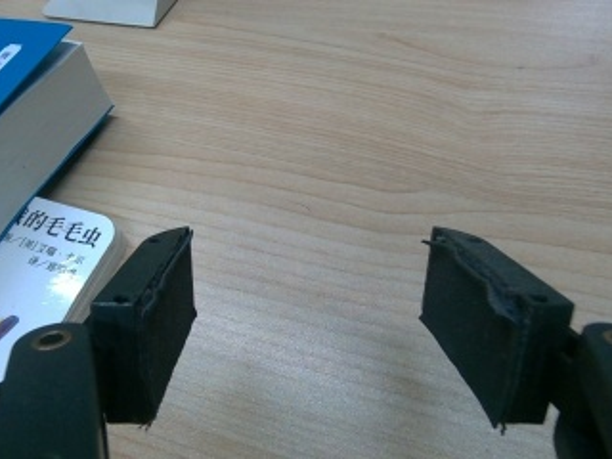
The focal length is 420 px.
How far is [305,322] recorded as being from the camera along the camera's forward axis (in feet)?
0.446

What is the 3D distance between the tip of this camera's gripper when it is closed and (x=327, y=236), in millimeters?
41

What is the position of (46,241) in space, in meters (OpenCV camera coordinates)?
(-0.093, 0.004, 0.143)

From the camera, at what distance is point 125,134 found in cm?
18.5

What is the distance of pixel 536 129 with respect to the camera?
17.4 cm

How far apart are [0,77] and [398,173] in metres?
0.149

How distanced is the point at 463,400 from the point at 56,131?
0.566 feet

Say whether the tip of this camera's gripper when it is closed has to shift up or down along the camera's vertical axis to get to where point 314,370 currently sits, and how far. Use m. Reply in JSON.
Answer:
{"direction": "down", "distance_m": 0.037}

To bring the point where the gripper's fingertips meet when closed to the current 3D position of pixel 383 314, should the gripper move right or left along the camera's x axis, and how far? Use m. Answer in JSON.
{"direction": "right", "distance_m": 0.024}

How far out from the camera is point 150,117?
19.0cm

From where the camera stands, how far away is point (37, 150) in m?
0.151

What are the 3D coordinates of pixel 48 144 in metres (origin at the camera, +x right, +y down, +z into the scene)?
(-0.101, -0.034, 0.156)

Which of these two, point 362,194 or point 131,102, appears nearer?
point 362,194

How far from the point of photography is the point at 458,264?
84mm

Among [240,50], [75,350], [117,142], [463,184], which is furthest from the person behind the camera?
[240,50]

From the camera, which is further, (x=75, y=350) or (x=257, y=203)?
(x=257, y=203)

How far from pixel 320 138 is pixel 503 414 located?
129mm

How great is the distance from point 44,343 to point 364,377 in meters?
0.091

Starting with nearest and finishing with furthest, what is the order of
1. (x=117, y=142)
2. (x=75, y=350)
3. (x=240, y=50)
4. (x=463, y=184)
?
(x=75, y=350) < (x=463, y=184) < (x=117, y=142) < (x=240, y=50)

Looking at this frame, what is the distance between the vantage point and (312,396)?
0.124m

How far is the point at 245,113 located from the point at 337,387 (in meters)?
0.124

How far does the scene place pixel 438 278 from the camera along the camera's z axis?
0.302 ft

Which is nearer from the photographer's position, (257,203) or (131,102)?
(257,203)

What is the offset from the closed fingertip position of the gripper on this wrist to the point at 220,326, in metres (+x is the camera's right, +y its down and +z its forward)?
(-0.029, 0.026, 0.024)

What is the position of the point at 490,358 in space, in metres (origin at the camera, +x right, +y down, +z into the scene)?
(0.032, 0.022, 0.074)

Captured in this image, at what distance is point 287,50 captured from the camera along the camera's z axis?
210 millimetres

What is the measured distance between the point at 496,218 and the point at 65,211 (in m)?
0.157
